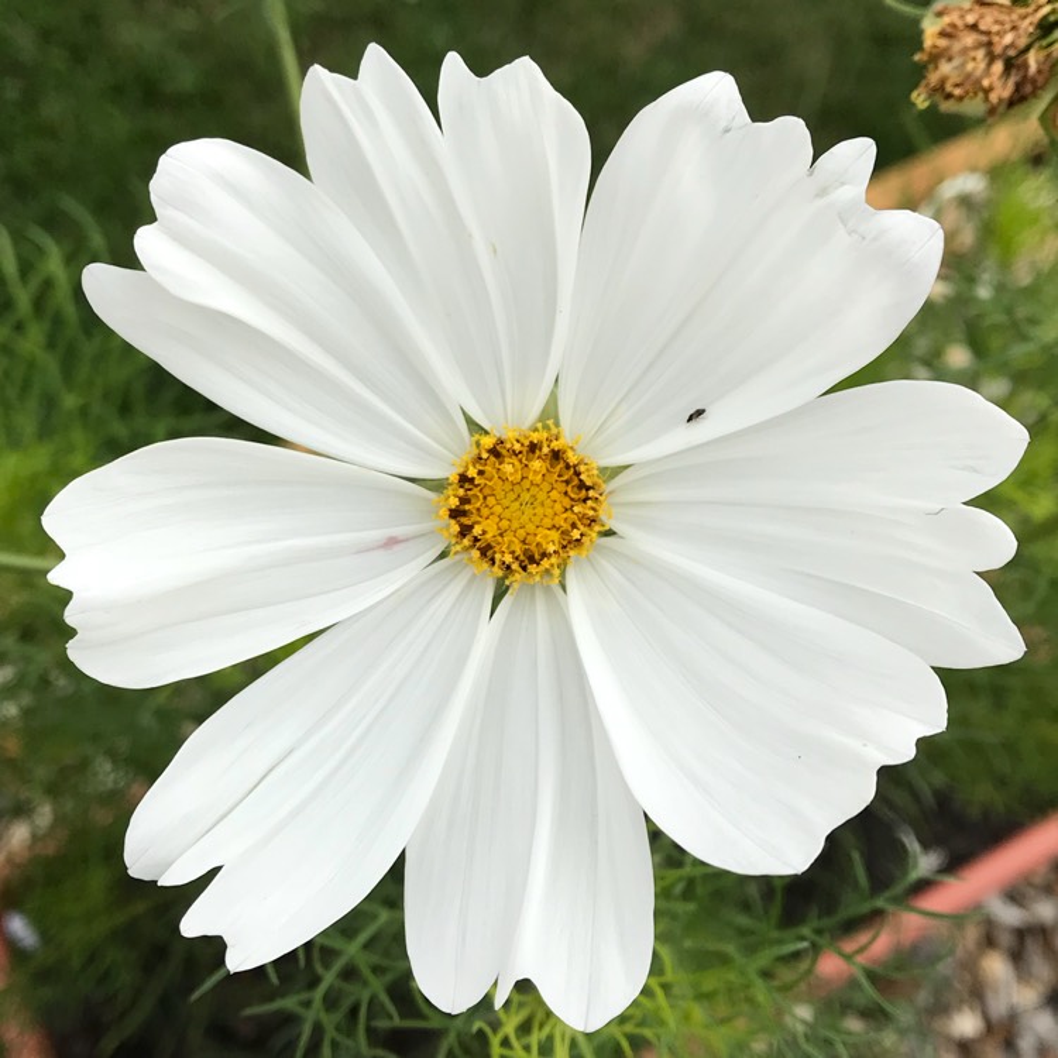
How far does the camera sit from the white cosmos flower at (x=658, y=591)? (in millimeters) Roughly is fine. 132 millimeters
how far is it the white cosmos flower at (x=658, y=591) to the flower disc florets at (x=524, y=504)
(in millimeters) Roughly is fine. 13 millimeters
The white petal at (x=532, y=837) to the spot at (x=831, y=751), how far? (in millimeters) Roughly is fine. 25 millimeters
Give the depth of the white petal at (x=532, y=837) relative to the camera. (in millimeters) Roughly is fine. 128 millimeters
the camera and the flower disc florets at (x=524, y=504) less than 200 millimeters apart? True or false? True
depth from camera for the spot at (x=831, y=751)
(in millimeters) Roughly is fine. 120 millimeters
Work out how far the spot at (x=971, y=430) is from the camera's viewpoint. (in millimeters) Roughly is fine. 114 millimeters
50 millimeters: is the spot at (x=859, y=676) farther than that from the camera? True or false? True
